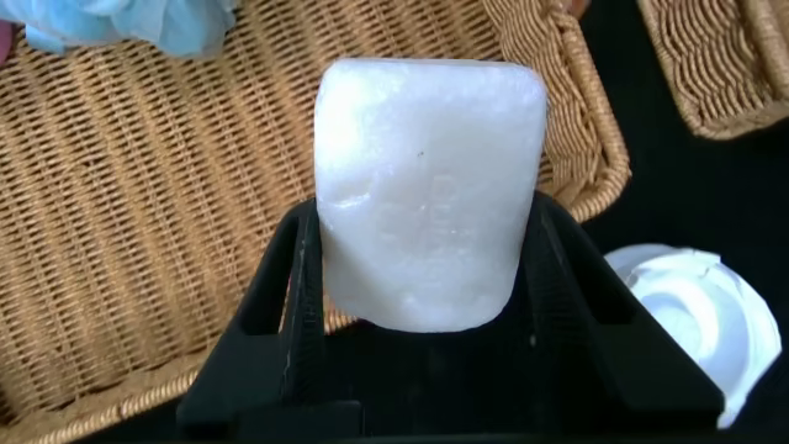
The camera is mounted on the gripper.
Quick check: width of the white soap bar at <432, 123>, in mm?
59 mm

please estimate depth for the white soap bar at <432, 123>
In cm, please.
9.9 cm

